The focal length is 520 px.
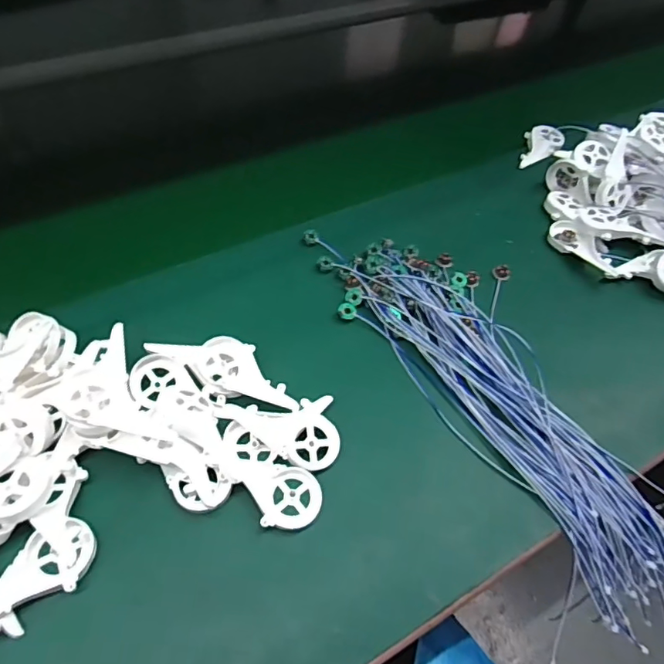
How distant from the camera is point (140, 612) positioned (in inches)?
13.81

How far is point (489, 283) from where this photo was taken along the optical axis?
0.553 meters

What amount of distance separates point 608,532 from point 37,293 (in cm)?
60.8

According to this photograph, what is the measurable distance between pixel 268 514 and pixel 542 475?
21.9 centimetres

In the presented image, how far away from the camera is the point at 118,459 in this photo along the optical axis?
404 millimetres

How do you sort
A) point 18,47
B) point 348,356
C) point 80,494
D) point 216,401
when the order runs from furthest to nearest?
point 18,47 → point 348,356 → point 216,401 → point 80,494

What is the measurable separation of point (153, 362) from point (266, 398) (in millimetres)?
101

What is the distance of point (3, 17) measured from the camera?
1.034m

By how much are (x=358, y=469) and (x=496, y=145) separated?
0.503 metres

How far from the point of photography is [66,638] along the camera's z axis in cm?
33.8

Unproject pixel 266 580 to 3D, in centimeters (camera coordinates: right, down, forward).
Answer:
(-4.6, 17.5, 36.9)

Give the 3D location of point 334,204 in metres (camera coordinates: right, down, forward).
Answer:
(0.003, -0.148, 0.604)

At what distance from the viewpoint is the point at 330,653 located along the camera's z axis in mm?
344

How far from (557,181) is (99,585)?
626mm

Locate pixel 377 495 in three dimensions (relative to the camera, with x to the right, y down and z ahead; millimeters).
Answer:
(36, 129, 412)

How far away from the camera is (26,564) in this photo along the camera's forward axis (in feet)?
1.159

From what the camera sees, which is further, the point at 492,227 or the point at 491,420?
the point at 492,227

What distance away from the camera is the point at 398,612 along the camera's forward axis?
364mm

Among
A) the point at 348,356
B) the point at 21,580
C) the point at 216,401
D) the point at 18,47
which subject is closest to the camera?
the point at 21,580

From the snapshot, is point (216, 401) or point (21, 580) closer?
point (21, 580)

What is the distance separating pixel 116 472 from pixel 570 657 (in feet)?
3.183

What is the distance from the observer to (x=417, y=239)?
0.586 m

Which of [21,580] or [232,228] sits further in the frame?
[232,228]
